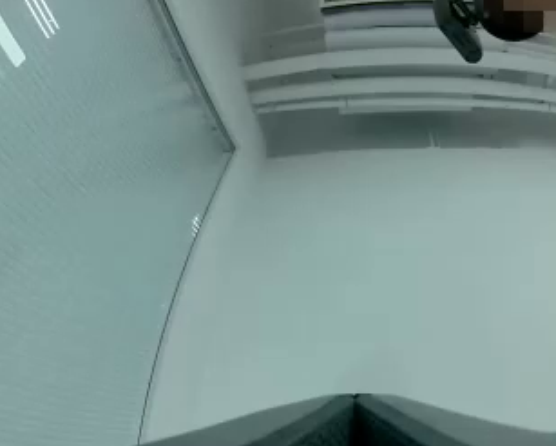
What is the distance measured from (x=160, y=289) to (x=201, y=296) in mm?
224

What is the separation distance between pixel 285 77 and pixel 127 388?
1.732m

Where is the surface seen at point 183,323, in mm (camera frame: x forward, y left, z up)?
(1071, 391, -394)

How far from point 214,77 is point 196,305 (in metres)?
1.086

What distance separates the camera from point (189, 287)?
1.132m

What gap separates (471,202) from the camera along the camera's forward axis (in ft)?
3.898

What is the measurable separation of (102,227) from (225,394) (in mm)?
790

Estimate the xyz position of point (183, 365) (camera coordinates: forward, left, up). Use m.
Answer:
(1.023, 0.399, -0.554)

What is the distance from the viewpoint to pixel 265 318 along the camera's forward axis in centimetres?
119.2

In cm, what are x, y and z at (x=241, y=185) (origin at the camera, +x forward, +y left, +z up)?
(158.7, 20.7, 21.0)

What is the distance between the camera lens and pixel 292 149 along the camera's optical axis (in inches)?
74.21

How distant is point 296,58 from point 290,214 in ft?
2.897

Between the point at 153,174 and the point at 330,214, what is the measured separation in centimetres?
85.2

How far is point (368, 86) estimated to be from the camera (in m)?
1.443

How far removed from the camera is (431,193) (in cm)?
130.4

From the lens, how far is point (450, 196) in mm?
1252

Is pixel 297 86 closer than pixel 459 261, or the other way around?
pixel 459 261

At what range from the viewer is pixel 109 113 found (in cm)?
84.6

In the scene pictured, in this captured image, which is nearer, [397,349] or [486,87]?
[397,349]

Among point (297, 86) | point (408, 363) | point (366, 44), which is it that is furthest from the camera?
point (297, 86)

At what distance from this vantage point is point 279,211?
1.559 m

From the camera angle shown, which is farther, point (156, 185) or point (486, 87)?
point (486, 87)

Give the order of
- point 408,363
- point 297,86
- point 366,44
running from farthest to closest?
point 297,86
point 366,44
point 408,363
